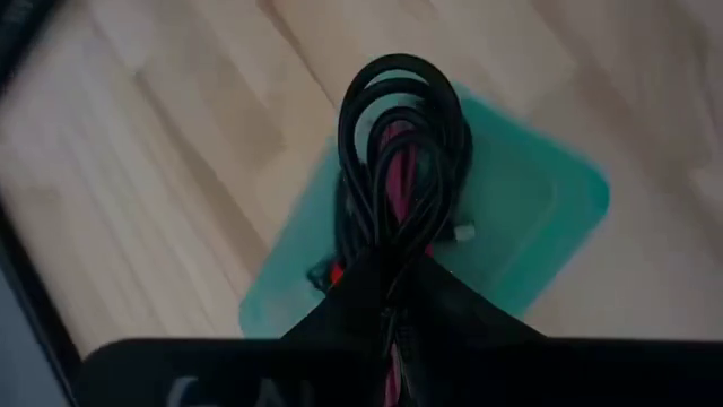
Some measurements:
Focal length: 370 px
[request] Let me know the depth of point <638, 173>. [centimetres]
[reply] 20.5
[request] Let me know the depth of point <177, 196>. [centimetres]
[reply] 32.3
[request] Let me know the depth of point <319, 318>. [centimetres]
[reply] 6.6
